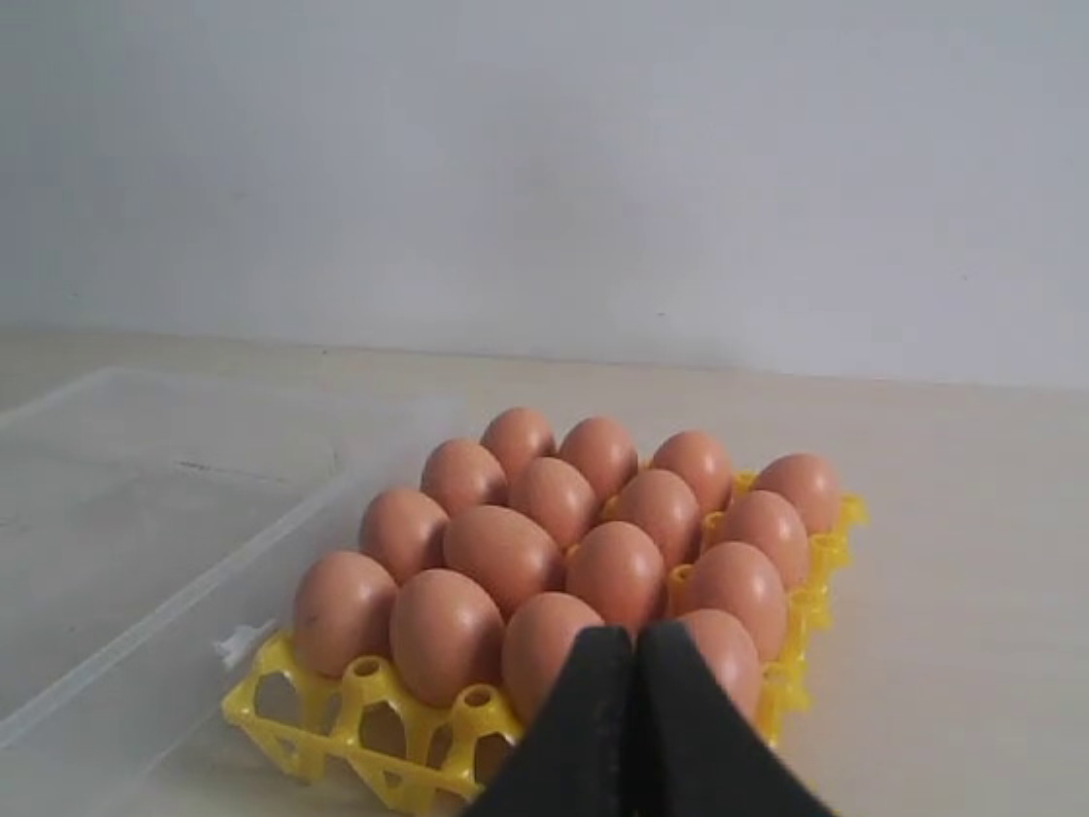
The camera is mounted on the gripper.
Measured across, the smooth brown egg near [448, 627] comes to 0.041 m.
